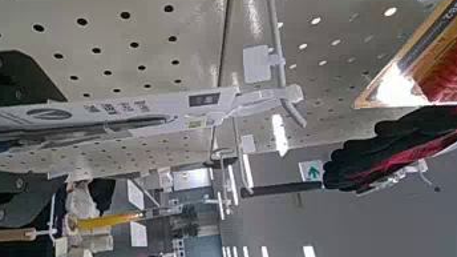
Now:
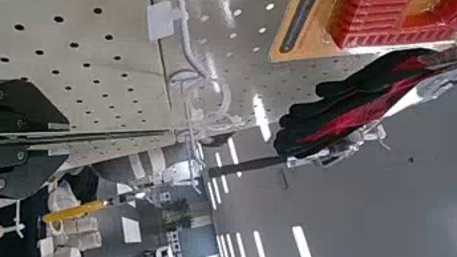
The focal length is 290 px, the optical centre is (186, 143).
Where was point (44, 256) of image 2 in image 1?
[58, 255]
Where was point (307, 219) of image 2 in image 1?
[319, 239]
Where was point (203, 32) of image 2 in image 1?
hidden
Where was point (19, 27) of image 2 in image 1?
[96, 50]
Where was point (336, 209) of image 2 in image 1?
[351, 233]
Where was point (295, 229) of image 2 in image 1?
[306, 249]
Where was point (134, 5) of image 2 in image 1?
[208, 36]
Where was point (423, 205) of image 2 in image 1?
[446, 238]
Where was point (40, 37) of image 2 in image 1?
[113, 60]
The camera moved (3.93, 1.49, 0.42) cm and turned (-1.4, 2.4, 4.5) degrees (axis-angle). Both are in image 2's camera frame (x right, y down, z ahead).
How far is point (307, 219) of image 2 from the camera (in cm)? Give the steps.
Match in image 1: (319, 239)
Lens distortion: small
Corrected for the turn = (319, 239) rotated by (1.4, -2.4, -4.5) degrees = (310, 220)
Shift in x = 310 - 307 = 3 px, too small to triangulate
Estimated depth ≈ 281.6 cm
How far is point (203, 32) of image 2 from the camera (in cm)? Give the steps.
Match in image 1: hidden, so can't triangulate
Estimated depth ≈ 25.8 cm
